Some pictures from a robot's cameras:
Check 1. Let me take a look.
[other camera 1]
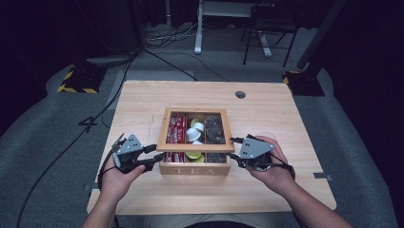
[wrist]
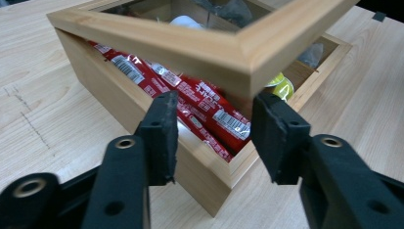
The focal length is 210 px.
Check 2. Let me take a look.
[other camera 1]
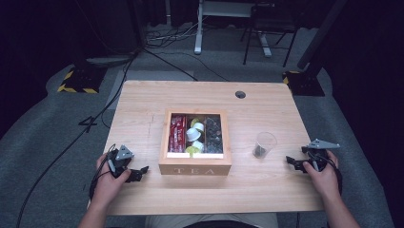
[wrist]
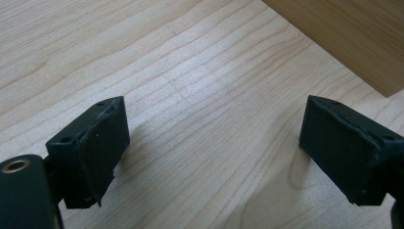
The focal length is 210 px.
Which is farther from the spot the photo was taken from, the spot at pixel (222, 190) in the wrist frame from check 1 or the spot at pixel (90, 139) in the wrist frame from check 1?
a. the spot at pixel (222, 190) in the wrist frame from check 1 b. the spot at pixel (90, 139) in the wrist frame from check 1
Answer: b
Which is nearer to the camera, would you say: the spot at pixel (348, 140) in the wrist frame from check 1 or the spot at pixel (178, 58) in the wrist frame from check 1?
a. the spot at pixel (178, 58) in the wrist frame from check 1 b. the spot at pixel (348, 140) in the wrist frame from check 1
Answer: a
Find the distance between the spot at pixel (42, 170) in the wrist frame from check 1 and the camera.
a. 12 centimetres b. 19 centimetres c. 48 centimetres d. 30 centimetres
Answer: b
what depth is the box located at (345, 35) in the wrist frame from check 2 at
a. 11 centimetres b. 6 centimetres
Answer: a
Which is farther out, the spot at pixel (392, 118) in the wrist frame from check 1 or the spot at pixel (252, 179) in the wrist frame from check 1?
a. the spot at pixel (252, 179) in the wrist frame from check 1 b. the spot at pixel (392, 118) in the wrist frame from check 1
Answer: b
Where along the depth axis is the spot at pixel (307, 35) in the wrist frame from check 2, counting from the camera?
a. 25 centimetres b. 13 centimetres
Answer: b
